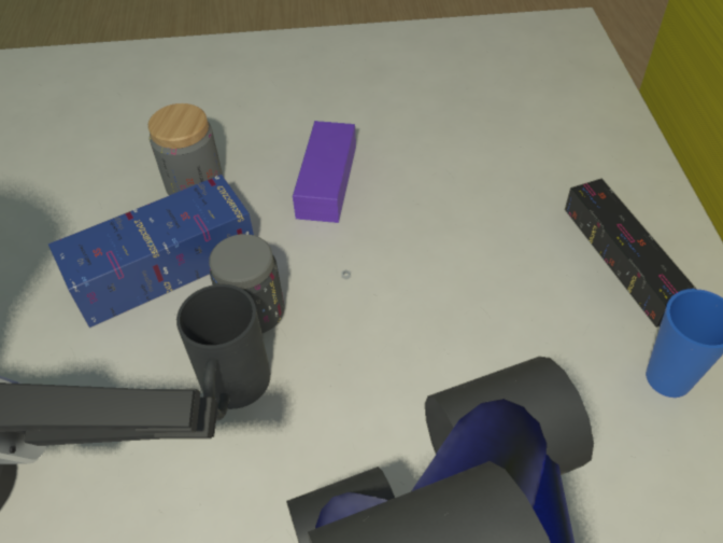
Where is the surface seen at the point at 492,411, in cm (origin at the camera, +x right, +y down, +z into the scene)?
(6.4, 6.8, 35.3)

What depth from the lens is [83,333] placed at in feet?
2.561

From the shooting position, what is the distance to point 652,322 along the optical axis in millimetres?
767

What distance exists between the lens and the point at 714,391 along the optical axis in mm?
714

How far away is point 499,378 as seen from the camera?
38.5cm

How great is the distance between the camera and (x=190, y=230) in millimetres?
779

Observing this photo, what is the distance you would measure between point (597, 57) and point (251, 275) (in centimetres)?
67.1

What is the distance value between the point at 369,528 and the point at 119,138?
33.70 inches

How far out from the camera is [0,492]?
2.136 ft

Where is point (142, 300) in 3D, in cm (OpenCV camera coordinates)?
(-23.9, 3.1, 79.7)

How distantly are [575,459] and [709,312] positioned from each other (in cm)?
37.3

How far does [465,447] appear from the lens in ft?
1.011

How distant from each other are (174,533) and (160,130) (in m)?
0.437

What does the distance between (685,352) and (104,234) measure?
0.590 metres

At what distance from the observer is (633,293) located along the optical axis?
0.786 metres

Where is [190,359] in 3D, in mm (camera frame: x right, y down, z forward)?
(-157, 81, 670)

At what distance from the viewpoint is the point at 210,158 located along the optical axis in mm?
863

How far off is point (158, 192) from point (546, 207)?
0.481 m
